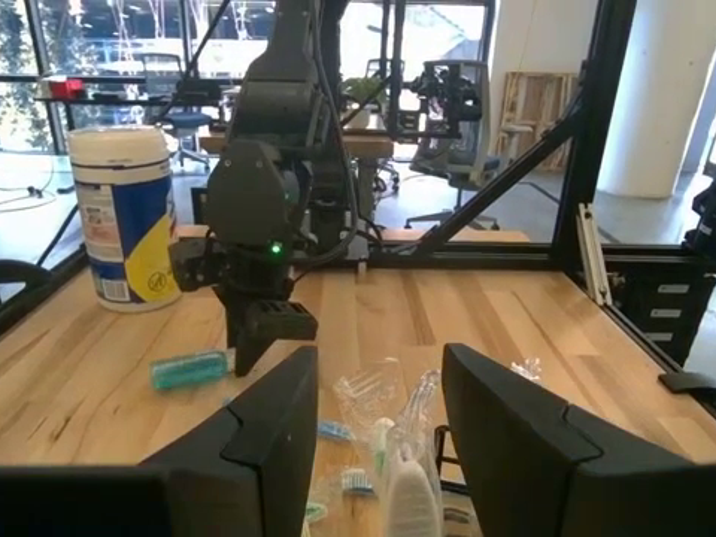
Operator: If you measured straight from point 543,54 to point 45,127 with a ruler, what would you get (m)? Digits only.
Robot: 4.51
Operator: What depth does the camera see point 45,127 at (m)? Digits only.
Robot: 4.39
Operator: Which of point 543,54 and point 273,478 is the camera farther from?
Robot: point 543,54
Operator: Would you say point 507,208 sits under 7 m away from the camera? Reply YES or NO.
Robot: YES
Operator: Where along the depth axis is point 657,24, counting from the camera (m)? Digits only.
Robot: 3.80
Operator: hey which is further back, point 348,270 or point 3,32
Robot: point 3,32
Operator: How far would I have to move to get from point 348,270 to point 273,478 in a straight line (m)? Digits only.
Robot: 0.67
